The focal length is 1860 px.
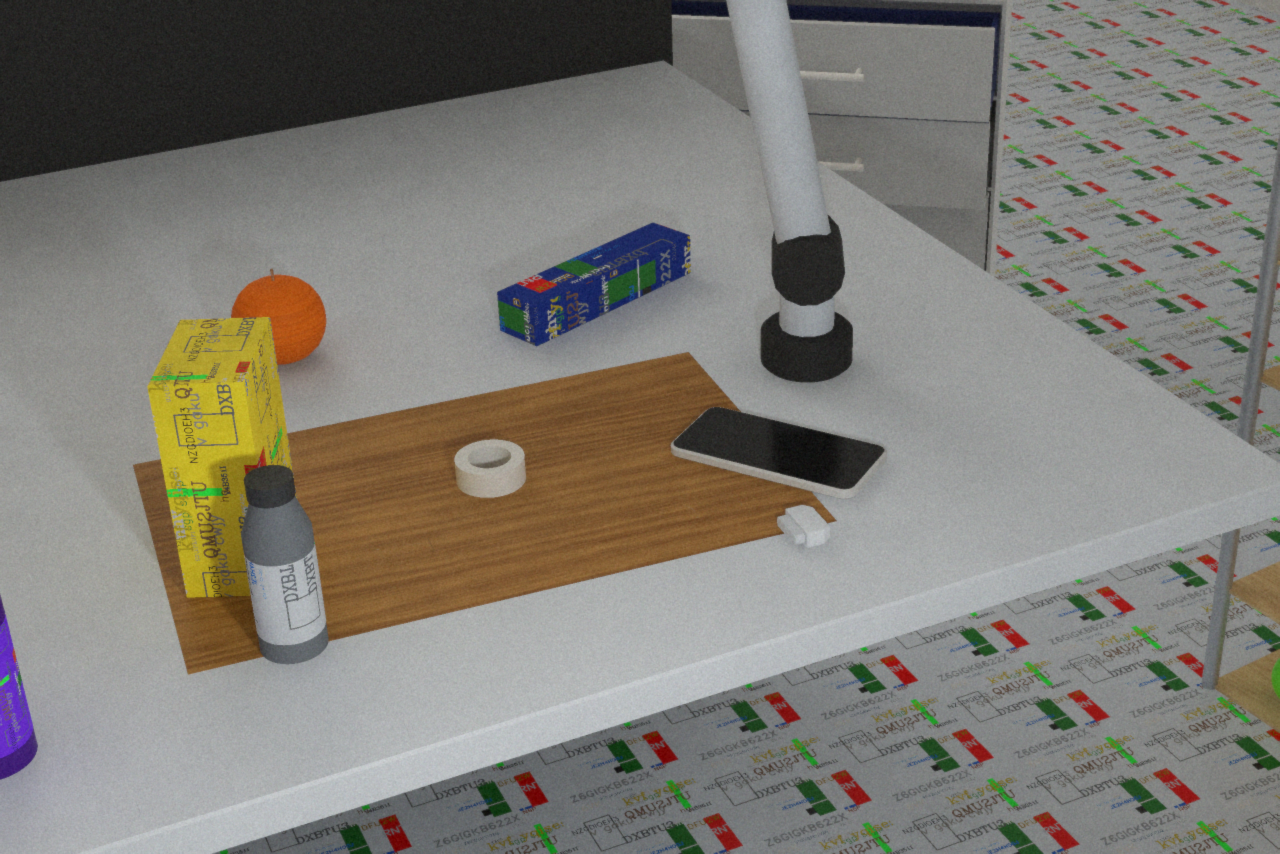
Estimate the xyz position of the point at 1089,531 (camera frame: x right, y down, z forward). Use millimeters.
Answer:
(310, 72, 1284)

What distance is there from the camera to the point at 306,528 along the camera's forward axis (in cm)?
115.2

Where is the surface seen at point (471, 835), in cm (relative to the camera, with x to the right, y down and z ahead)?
(-20.5, 49.6, 226.3)

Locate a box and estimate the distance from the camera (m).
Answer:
[593,283], 1.581 m

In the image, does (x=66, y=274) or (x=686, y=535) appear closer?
(x=686, y=535)

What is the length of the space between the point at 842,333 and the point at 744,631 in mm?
363

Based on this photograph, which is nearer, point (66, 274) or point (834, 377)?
point (834, 377)

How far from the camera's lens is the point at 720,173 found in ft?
6.16

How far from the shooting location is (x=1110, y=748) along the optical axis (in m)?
2.36

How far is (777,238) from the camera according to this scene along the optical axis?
1.45 meters

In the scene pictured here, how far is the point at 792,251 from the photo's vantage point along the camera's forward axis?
1432mm

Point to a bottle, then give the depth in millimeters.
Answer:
[282,568], 1147 millimeters

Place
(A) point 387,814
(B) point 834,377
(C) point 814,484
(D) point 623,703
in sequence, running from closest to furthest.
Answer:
(D) point 623,703 < (C) point 814,484 < (B) point 834,377 < (A) point 387,814

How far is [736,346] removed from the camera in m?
1.54

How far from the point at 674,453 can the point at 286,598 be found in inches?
13.69

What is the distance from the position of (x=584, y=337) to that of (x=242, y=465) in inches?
17.16

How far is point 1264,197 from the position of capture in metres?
3.87

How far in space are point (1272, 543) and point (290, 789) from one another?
6.641 feet

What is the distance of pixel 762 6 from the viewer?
1.35 meters
